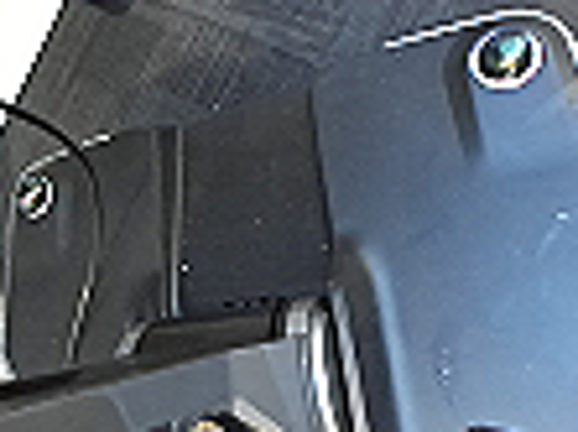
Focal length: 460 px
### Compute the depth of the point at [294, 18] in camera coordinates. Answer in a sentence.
Judging by eye, the point at [294, 18] is 31.6 inches from the camera.

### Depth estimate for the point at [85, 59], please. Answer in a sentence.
The z-distance from the camera to the point at [85, 59] is 36.6 inches.

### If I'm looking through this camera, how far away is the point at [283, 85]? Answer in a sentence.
Relative to the camera, the point at [283, 85] sits at a depth of 31.2 inches.

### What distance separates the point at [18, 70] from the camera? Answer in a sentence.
Relative to the camera, the point at [18, 70] sits at a depth of 35.9 inches.

